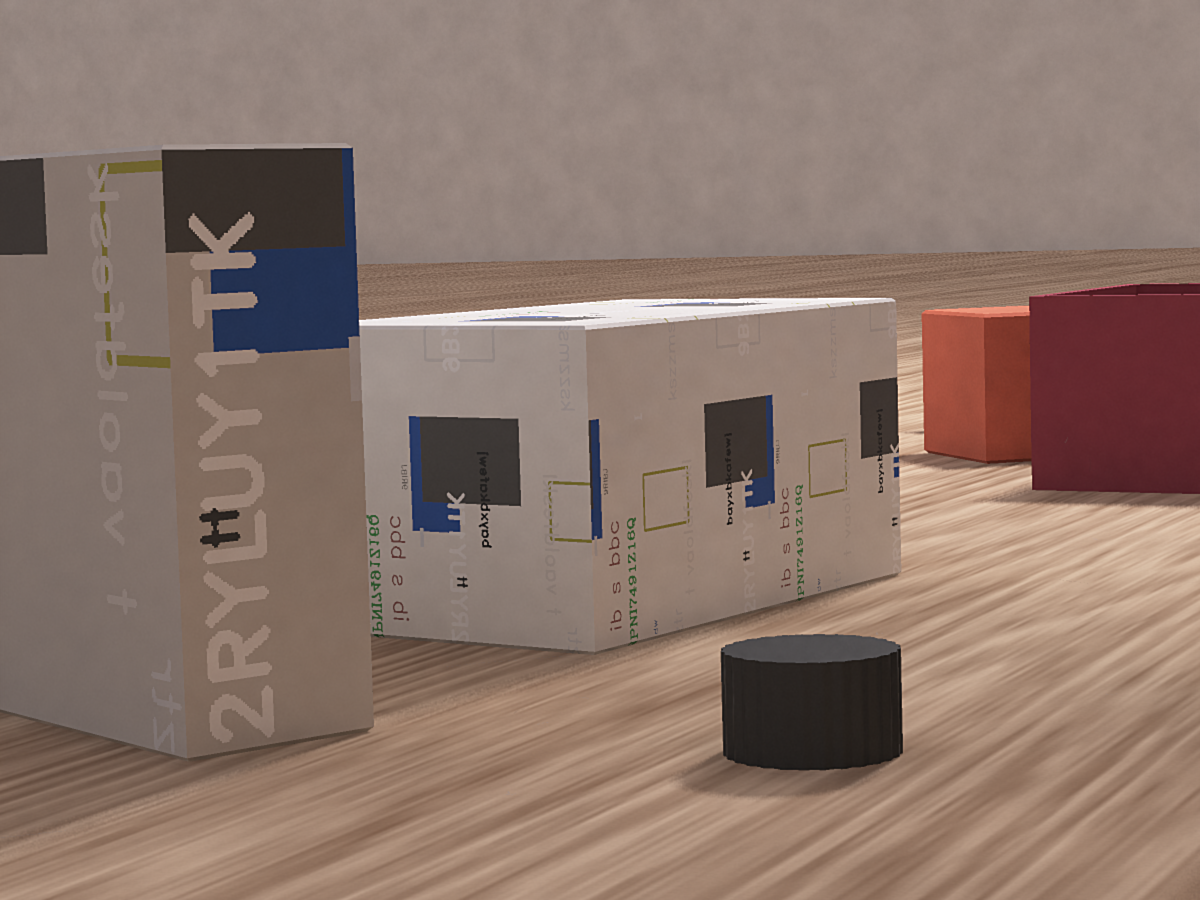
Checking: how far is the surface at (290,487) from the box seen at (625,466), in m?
0.106
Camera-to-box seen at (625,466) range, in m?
0.536
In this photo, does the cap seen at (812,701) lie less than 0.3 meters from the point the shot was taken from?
no
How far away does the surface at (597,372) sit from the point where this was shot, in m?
0.527
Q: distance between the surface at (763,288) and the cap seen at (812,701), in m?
2.389
